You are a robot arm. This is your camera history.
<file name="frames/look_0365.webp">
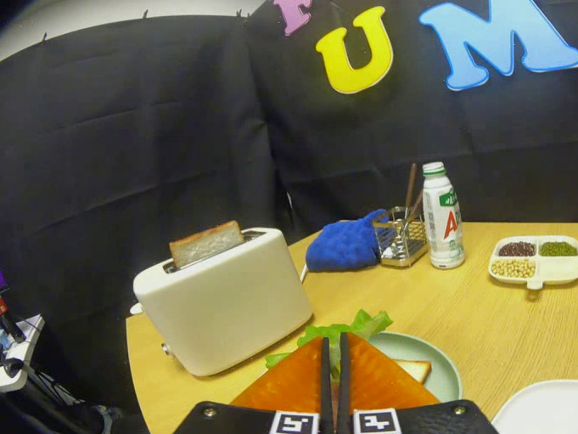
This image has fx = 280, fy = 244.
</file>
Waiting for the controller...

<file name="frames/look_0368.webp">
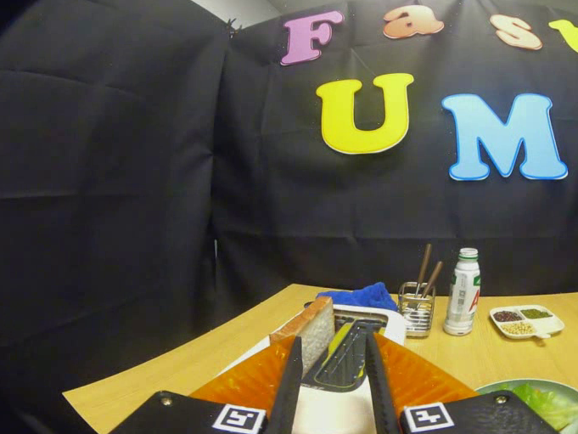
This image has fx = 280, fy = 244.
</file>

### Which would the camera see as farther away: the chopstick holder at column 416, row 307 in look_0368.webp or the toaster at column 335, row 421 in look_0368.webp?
The chopstick holder

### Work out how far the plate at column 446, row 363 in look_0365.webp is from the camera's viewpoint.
19.7 centimetres

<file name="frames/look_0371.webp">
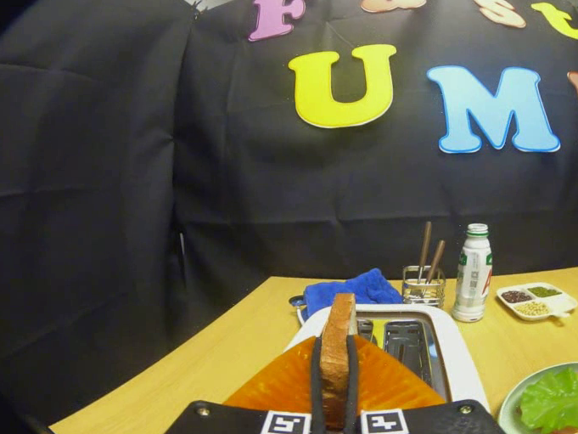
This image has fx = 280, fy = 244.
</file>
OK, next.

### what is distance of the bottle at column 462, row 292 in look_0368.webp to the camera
42.5 centimetres

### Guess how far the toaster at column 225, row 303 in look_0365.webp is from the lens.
31.9 centimetres

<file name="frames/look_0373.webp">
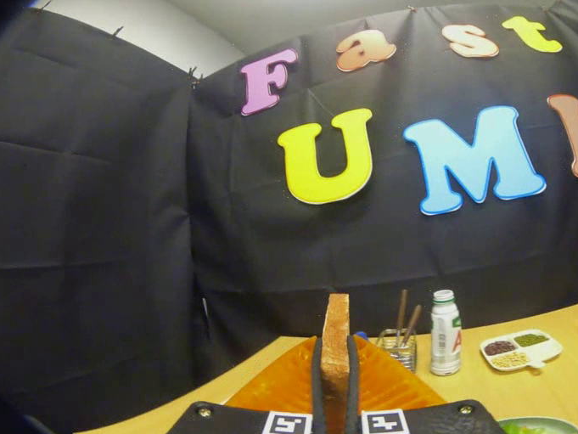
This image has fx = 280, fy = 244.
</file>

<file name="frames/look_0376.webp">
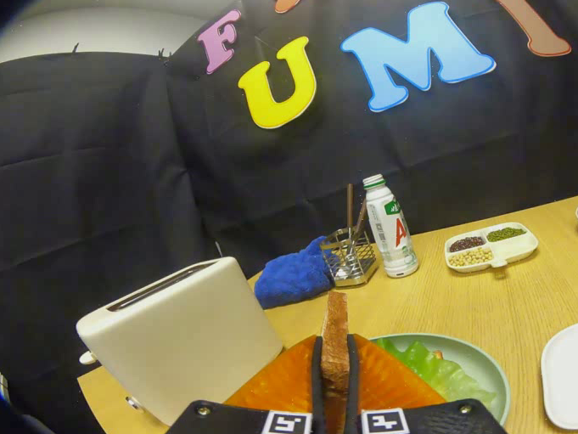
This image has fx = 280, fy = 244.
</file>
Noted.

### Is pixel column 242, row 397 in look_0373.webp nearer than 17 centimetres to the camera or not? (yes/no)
Yes

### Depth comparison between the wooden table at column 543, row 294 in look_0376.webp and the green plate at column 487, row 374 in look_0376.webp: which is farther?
The wooden table

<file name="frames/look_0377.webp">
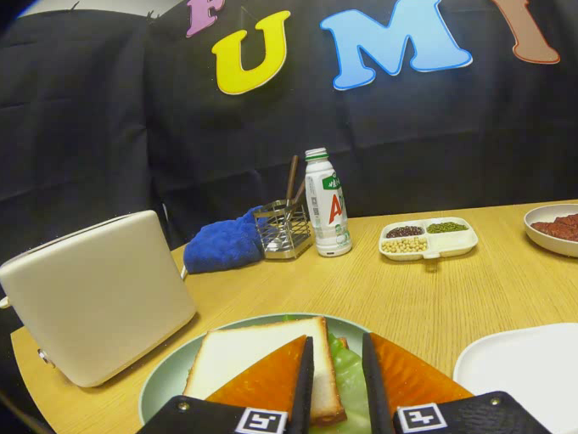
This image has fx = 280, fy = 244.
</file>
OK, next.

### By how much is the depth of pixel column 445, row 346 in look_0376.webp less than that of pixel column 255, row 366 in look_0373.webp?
41.3 centimetres

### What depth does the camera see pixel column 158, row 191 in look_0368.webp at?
86.5 centimetres

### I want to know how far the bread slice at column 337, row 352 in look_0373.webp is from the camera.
11.4 centimetres

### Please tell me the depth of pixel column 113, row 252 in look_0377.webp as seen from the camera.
24.3 centimetres

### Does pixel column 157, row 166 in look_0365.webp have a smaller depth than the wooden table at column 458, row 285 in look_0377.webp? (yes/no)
No

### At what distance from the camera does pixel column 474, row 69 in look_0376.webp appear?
45.3 centimetres

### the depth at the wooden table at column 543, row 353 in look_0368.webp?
26.8 centimetres

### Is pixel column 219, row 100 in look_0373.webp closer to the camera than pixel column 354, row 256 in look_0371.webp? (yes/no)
No

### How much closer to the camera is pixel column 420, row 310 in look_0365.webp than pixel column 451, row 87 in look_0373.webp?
31.2 centimetres

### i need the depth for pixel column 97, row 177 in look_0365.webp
83.8 centimetres

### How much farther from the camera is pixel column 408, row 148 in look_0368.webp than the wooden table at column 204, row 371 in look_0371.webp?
34.4 centimetres

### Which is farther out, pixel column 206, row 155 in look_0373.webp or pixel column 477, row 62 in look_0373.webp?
Pixel column 206, row 155 in look_0373.webp

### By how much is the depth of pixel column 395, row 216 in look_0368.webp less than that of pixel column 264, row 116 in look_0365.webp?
45.7 centimetres

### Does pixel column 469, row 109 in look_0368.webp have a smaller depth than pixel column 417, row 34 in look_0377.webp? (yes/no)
No

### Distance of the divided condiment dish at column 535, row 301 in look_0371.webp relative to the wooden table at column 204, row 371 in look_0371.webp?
62.9 centimetres

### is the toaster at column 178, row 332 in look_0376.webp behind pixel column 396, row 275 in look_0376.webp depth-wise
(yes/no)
No

